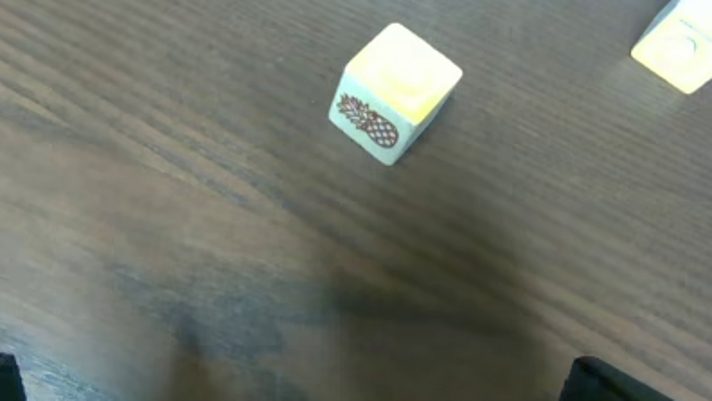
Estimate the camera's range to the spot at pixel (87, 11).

204mm

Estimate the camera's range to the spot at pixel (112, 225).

176mm

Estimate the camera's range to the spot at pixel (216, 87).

204mm

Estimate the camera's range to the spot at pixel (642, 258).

219mm

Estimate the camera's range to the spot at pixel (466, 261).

201mm

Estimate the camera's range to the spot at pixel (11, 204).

170mm

